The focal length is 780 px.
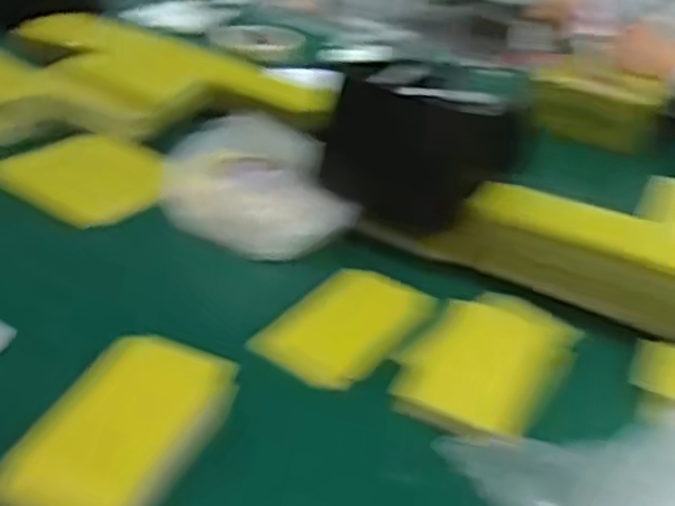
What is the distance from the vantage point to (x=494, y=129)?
32.88 inches

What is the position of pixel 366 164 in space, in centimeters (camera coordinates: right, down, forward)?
(2.7, -8.4, 74.5)

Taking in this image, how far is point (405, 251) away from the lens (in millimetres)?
737

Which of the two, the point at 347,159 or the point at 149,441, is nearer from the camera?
the point at 149,441

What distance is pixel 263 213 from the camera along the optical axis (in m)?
0.70

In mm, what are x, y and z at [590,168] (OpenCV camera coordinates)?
(332, -111, 1047)

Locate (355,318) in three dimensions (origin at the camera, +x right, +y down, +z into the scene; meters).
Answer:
(0.014, 0.052, 0.619)

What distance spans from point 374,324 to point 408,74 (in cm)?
27.7

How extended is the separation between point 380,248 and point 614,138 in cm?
46.7

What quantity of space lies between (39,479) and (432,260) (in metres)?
0.42

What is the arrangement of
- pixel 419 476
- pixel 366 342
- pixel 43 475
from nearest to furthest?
pixel 43 475 < pixel 419 476 < pixel 366 342

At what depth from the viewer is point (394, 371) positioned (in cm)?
58.6

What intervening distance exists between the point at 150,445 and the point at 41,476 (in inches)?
2.51

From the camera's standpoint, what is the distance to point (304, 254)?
0.72m

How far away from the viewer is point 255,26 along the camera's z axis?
1.24 metres

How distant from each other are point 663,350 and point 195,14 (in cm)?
89.5

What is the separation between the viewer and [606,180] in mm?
1039

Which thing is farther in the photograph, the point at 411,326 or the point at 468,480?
the point at 411,326

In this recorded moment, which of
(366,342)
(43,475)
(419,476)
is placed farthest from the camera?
(366,342)

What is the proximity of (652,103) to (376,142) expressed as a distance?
1.561 ft

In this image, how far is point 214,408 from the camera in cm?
48.7

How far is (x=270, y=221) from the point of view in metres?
0.70

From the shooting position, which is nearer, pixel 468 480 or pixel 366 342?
pixel 468 480
